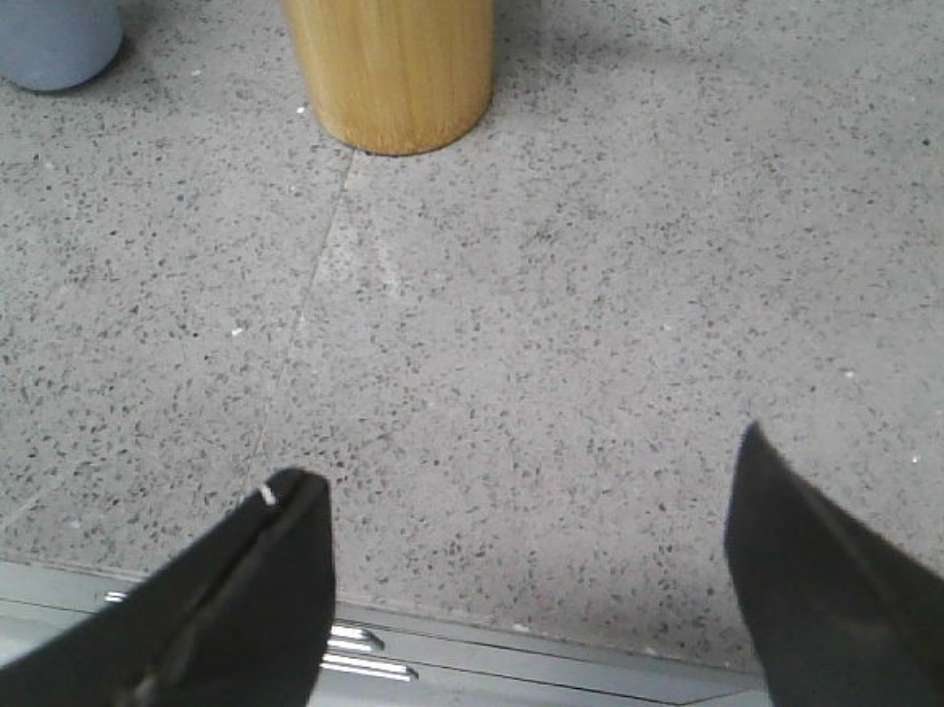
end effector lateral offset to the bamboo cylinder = 4.6 centimeters to the left
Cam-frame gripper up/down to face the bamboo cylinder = up
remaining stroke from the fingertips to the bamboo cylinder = 18.9 centimeters
